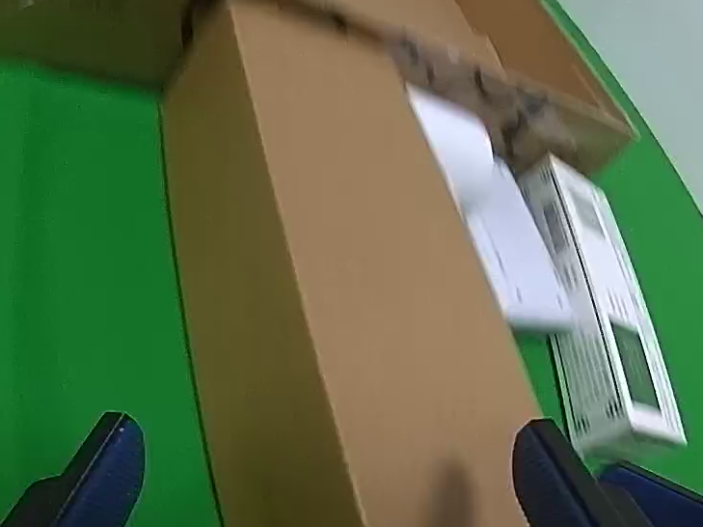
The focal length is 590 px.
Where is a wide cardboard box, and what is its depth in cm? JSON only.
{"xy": [367, 401], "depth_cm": 13.3}
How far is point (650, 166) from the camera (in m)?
0.634
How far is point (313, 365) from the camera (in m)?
0.133
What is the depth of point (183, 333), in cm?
18.3
